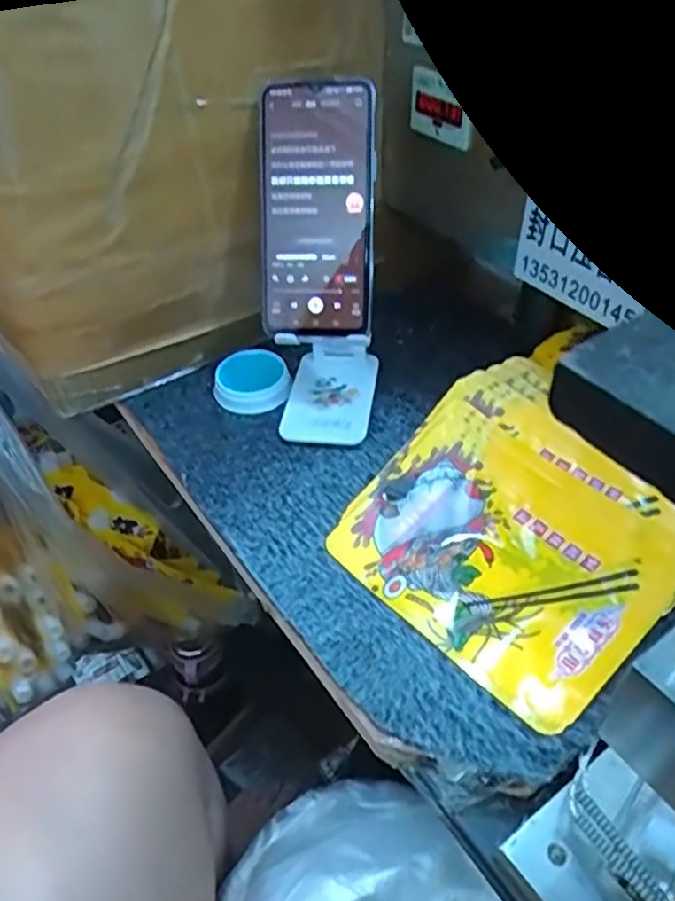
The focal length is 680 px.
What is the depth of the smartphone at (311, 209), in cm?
44.7
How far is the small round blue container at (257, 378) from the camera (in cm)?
53.9
